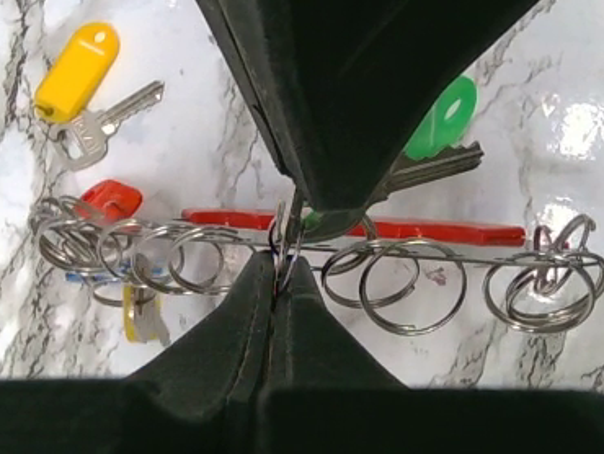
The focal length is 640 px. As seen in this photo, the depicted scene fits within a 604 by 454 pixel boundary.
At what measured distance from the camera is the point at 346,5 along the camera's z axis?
0.251ft

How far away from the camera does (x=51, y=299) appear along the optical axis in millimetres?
265

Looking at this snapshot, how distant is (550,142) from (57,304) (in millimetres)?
212

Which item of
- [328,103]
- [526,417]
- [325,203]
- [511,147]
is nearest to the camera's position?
[526,417]

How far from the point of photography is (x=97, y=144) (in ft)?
0.888

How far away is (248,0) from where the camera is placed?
68mm

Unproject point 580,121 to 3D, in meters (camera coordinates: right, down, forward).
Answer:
(0.113, -0.043, 0.256)

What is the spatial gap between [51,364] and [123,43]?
0.455ft

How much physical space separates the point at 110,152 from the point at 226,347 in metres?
0.197

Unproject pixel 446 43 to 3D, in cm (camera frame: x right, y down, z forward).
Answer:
(2.1, -2.7, 9.2)

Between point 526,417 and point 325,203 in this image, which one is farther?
point 325,203

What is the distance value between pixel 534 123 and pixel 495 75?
0.025 meters

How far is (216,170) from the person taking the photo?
266 millimetres

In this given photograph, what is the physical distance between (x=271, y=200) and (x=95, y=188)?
73 mm

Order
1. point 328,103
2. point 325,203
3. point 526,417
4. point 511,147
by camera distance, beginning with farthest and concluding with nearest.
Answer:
point 511,147, point 325,203, point 328,103, point 526,417

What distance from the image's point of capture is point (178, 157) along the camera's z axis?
268mm

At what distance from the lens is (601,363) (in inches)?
9.66

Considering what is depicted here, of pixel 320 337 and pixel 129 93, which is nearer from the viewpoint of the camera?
pixel 320 337

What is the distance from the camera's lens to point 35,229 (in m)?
0.265

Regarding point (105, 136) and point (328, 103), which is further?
point (105, 136)

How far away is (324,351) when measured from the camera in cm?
9.1

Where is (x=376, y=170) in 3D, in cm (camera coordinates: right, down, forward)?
(1.3, -1.0, 11.0)

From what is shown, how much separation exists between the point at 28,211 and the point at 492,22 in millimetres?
231
